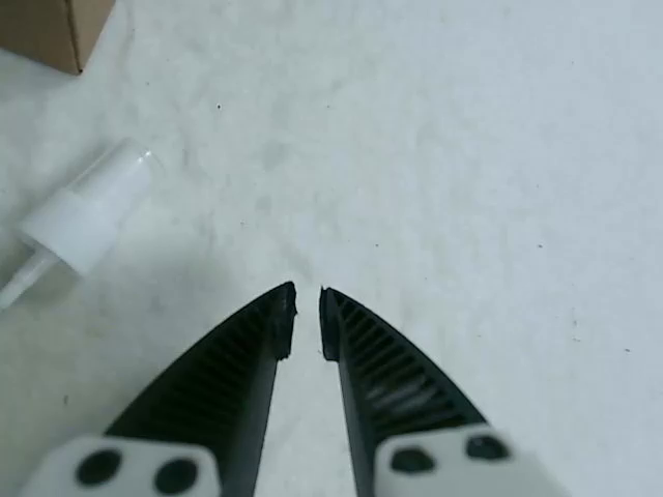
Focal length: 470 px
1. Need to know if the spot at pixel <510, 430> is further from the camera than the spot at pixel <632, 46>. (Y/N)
N
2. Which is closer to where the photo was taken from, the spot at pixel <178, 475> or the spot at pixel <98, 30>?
spot at pixel <178, 475>
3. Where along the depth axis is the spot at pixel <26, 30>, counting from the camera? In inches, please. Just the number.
5.7
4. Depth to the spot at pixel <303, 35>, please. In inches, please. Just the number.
8.0
